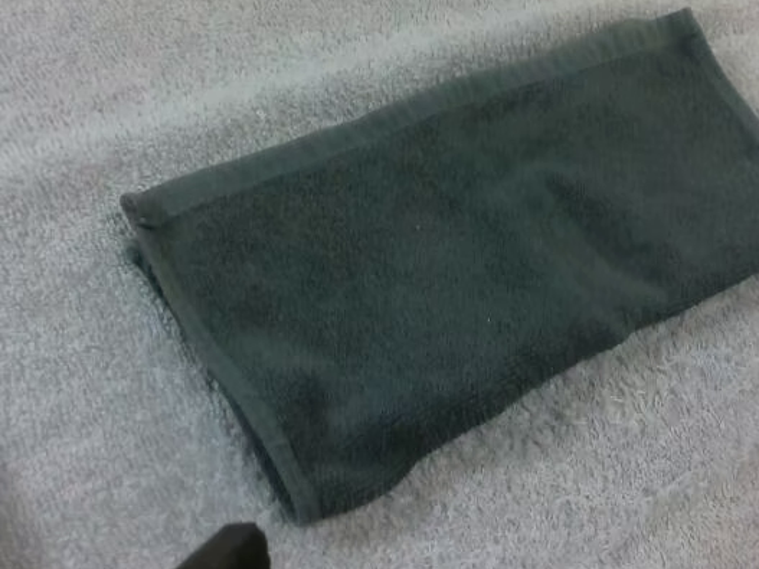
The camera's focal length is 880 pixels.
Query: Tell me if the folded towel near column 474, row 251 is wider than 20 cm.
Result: No
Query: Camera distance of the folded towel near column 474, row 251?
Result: 350 mm, roughly.
